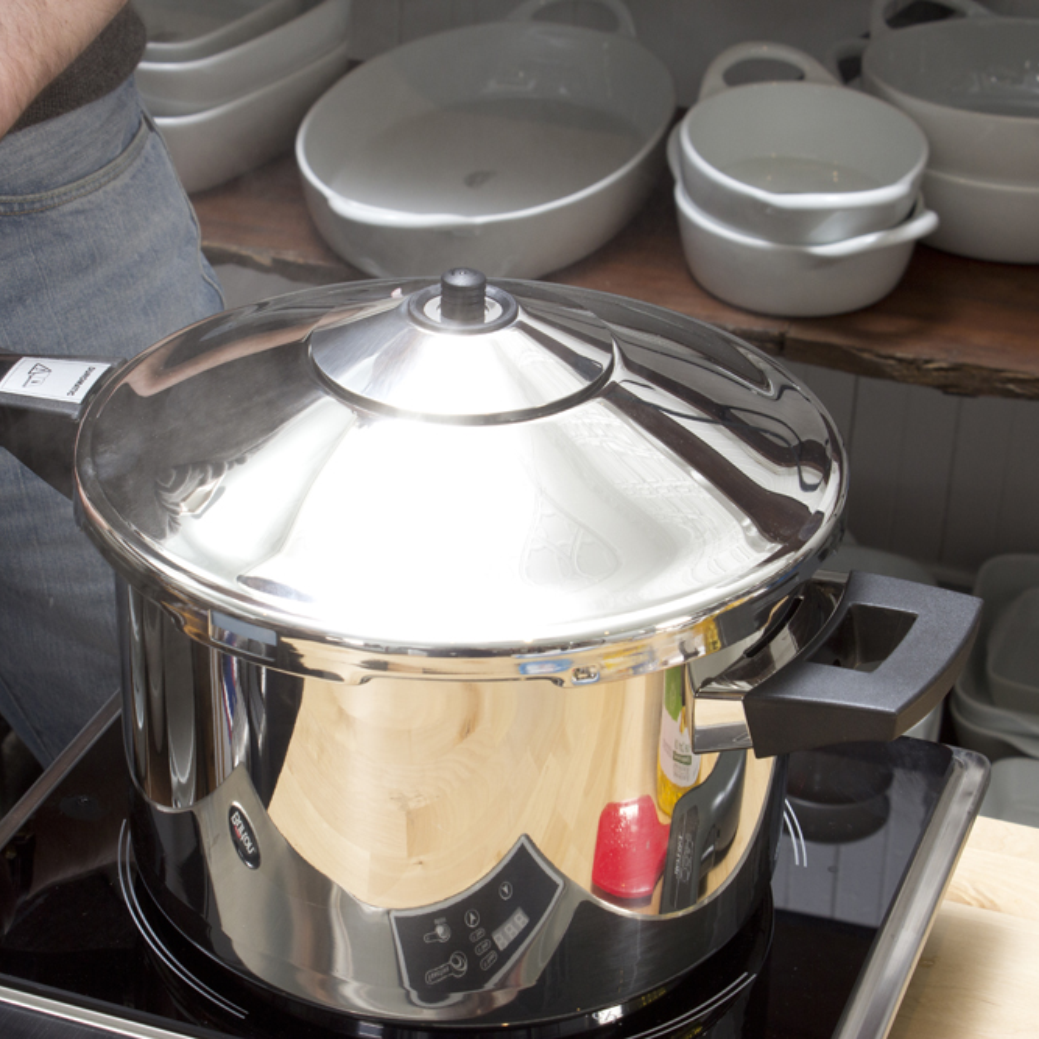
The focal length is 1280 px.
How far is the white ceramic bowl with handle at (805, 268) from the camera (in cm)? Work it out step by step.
Opposite edges: (675, 207), (937, 224)
Physical span ≈ 22.4 cm
Span in the image = √((937 − 675)² + (224 − 207)²) = 263 px
Distance = focal length × physical span / span in the image = 1280 × 22.4 / 263 = 109.0 cm
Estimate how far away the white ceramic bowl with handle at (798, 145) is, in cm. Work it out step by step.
Opposite edges: (697, 101), (905, 219)
Physical span ≈ 23.2 cm
Span in the image = √((905 − 697)² + (219 − 101)²) = 239 px
Distance = focal length × physical span / span in the image = 1280 × 23.2 / 239 = 124.3 cm
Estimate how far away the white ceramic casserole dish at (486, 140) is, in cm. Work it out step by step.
Opposite edges: (295, 138), (664, 138)
Physical span ≈ 39.0 cm
Span in the image = 664 − 295 = 369 px
Distance = focal length × physical span / span in the image = 1280 × 39.0 / 369 = 135.3 cm
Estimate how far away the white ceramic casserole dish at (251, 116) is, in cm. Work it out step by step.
Opposite edges: (160, 134), (347, 61)
Physical span ≈ 20.9 cm
Span in the image = √((347 − 160)² + (134 − 61)²) = 201 px
Distance = focal length × physical span / span in the image = 1280 × 20.9 / 201 = 133.1 cm
